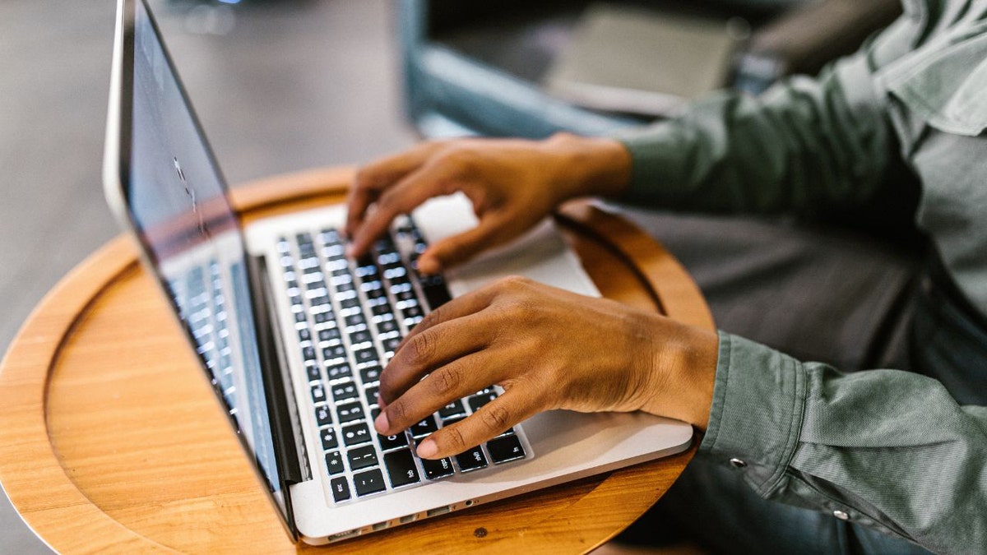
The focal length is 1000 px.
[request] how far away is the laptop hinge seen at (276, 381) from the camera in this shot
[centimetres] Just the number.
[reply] 76.1
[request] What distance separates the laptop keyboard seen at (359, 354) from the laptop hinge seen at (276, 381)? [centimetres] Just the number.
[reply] 6.7
